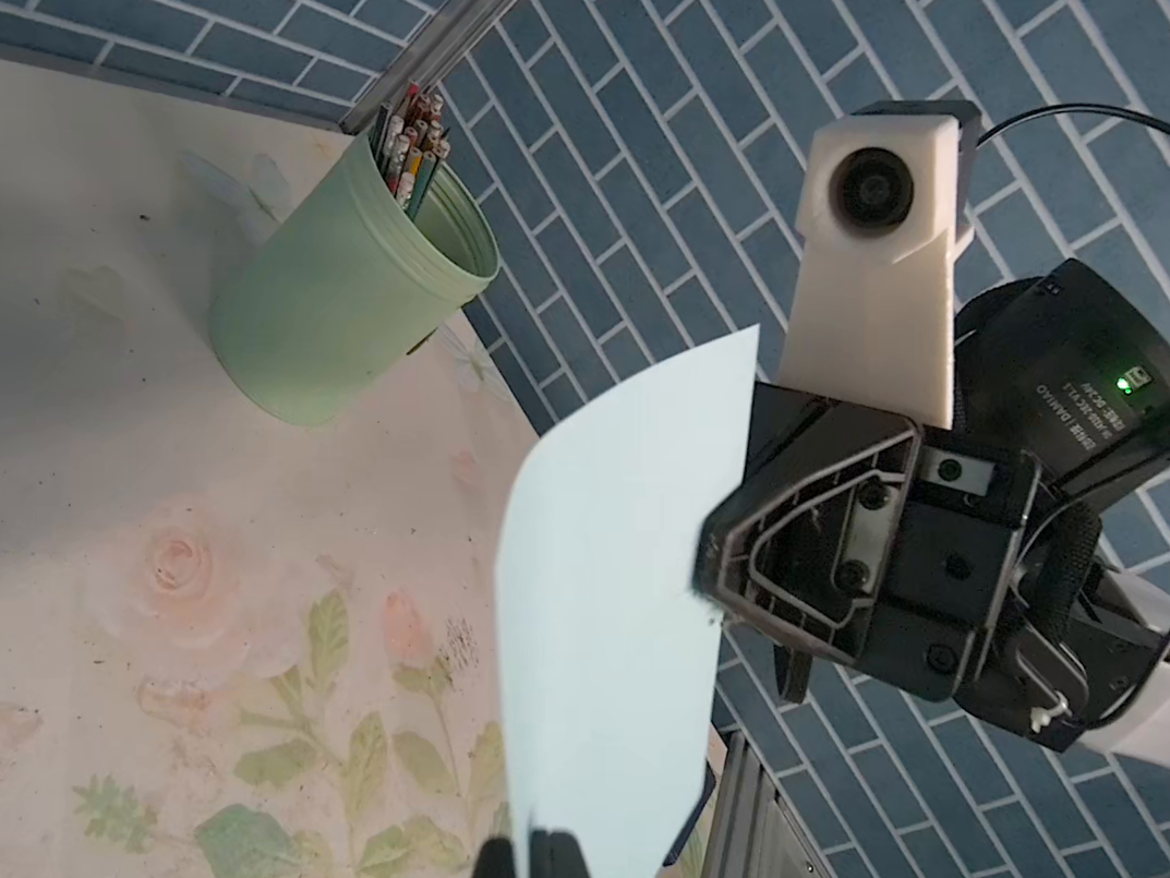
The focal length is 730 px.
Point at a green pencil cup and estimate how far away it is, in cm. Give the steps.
Pixel: (354, 280)
Opposite edges: (242, 391), (456, 177)
Apparent size = √((456 - 242)² + (391 - 177)²) = 303 px
Real size ≈ 18.4 cm
Distance = focal length × real size / apparent size = 730 × 18.4 / 303 = 44.3 cm
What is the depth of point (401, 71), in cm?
73.1
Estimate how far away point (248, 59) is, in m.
0.602
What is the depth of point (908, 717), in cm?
69.7
